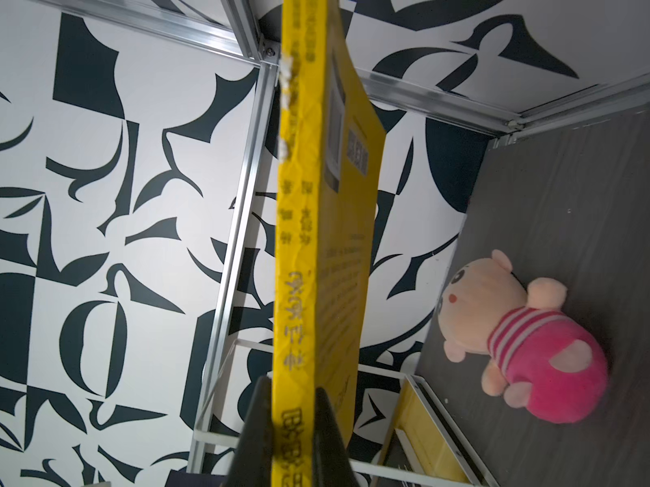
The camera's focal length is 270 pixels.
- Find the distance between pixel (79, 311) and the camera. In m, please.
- About 0.528 metres
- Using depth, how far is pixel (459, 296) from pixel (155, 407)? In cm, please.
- About 65.2 centimetres
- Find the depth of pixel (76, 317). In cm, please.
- About 52.9 centimetres
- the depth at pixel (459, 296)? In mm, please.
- About 349 millimetres
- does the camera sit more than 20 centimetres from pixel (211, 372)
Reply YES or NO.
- YES
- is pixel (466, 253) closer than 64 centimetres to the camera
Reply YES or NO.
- YES
